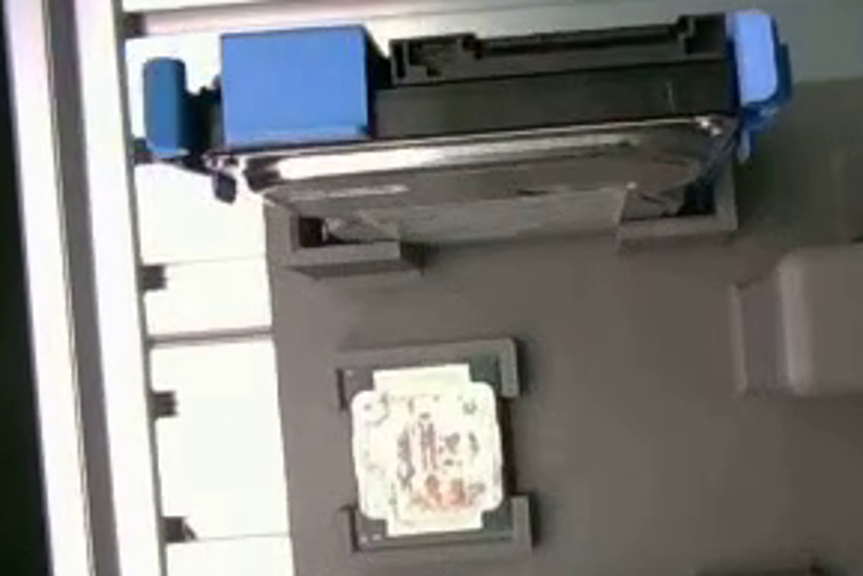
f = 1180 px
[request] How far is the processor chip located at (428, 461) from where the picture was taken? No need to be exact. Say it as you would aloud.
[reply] Thirty-five centimetres
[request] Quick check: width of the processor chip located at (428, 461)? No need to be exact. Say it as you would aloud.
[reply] Four centimetres
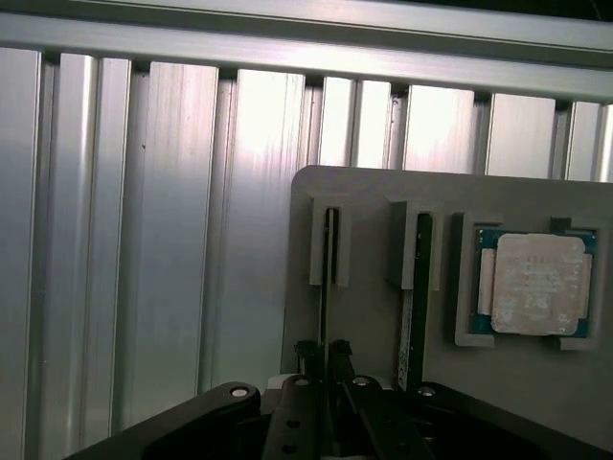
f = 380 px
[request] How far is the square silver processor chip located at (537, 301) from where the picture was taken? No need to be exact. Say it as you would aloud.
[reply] Sixteen centimetres
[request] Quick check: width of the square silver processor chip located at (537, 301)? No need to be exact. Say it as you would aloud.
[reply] Four centimetres
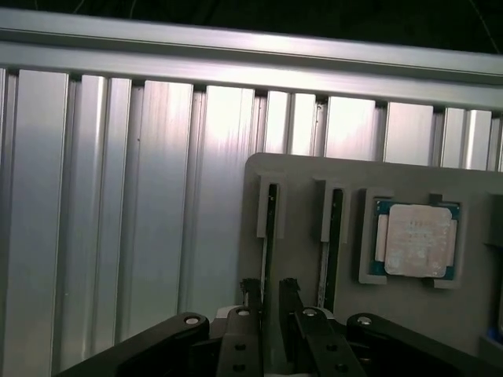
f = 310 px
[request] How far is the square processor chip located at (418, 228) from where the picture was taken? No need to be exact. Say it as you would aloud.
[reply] Eighteen centimetres
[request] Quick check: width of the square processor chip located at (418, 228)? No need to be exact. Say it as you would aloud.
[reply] Four centimetres
